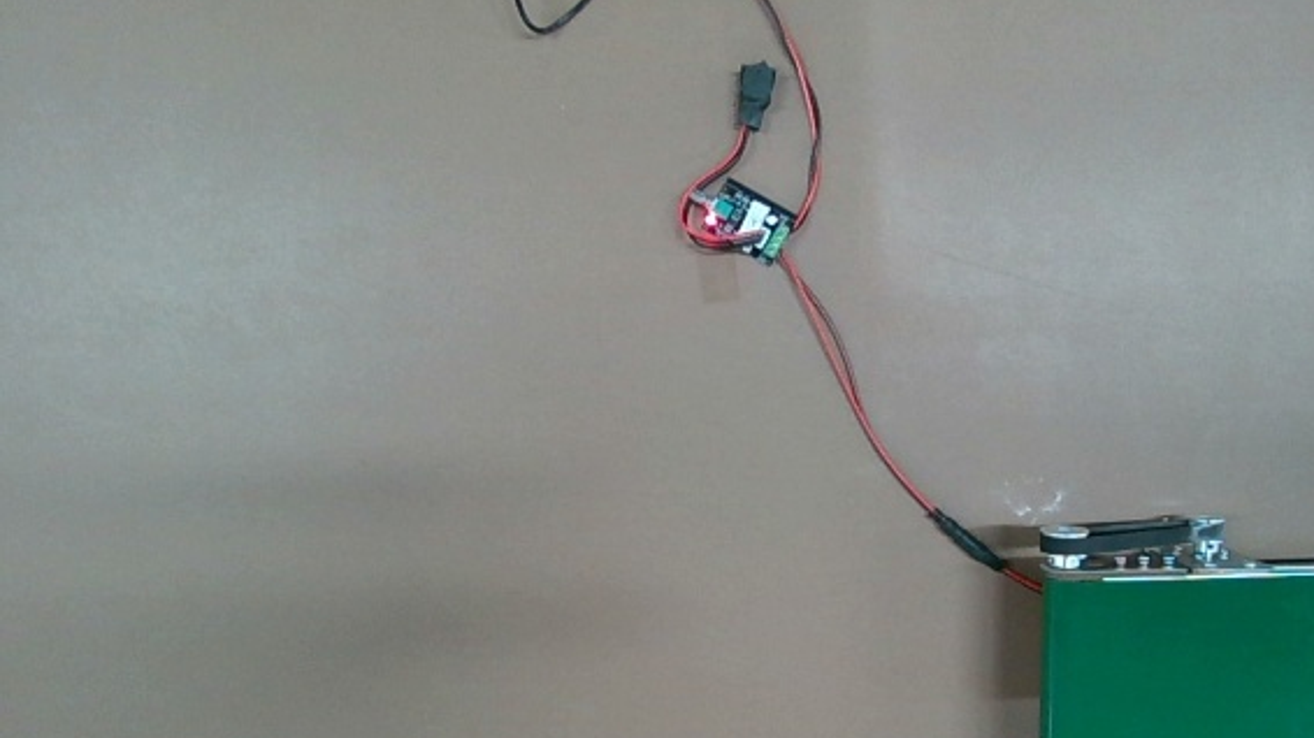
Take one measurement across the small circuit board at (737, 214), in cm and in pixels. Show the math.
Actual span ≈ 5.1 cm
Endpoints: (711, 199), (783, 241)
Apparent span = √((783 - 711)² + (241 - 199)²) = 83 px
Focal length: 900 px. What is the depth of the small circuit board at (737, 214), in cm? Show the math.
Distance = focal length × actual span / apparent span = 900 × 5.1 / 83 = 55.3 cm
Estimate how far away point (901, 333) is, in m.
0.569
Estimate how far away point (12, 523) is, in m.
0.565
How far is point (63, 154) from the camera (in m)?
0.542
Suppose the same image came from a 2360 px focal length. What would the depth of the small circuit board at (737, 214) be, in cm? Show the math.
Distance = focal length × actual span / apparent span = 2360 × 5.1 / 83 = 145.0 cm
